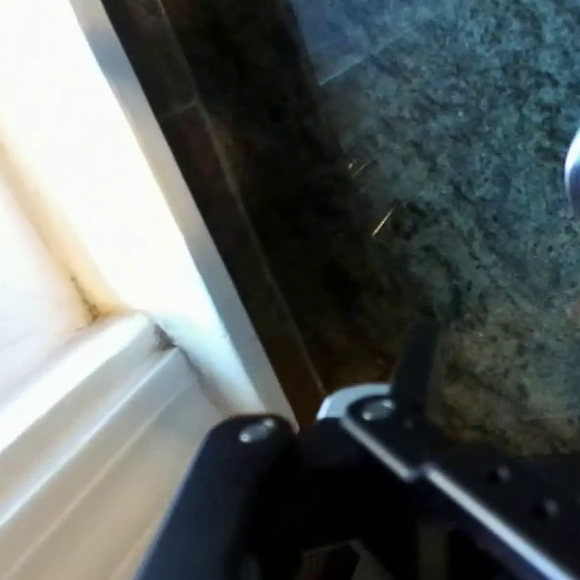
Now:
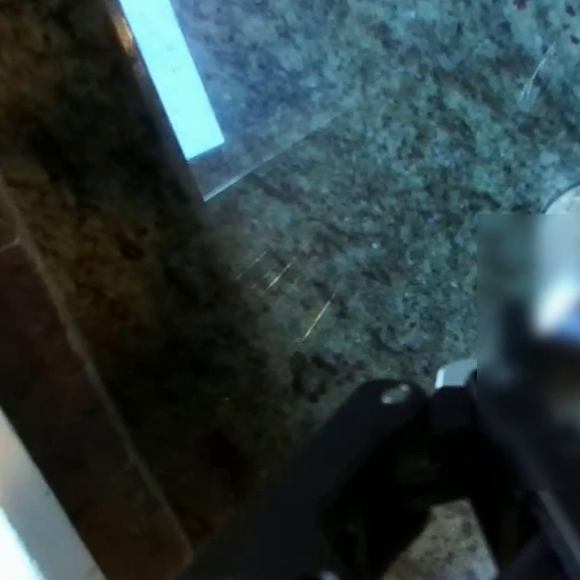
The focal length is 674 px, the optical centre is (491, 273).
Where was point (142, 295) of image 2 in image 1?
[282, 149]
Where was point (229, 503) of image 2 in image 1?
[338, 319]
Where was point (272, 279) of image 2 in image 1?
[380, 139]
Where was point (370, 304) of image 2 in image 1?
[454, 162]
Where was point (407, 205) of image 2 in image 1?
[486, 81]
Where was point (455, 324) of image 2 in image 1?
[519, 179]
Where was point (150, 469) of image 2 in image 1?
[281, 289]
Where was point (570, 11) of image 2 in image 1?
out of view
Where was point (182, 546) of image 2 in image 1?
[301, 352]
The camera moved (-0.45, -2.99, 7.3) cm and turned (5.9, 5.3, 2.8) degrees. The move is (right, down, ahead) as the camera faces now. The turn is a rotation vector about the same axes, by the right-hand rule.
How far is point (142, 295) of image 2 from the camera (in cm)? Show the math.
Match in image 1: (282, 149)
Lens distortion: small
Without the rotation = (282, 149) rotated by (-5.9, -5.3, -2.8) degrees = (210, 229)
Parallax in x = 210 - 142 = 68 px
Pixels from centre = 210 - 491 = -281 px
Depth = (focal length × move right - pixels from centre × move ahead) / parallax = (674 × (-0.45) - (-281) × 7.3) / 68 = (-303.3 - (-2051.3)) / 68 = 1748 / 68 = 25.7 cm
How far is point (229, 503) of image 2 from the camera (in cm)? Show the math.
Match in image 1: (338, 319)
Lens distortion: small
Without the rotation = (338, 319) rotated by (-5.9, -5.3, -2.8) degrees = (273, 401)
Parallax in y = 401 - 503 = -102 px
Pixels from centre = 401 - 273 = 128 px
Depth = (focal length × move down - pixels from centre × move ahead) / parallax = (674 × (-2.99) - 128 × 7.3) / (-102) = (-2015.26 - 934.4) / (-102) = -2949.66 / (-102) = 28.9 cm
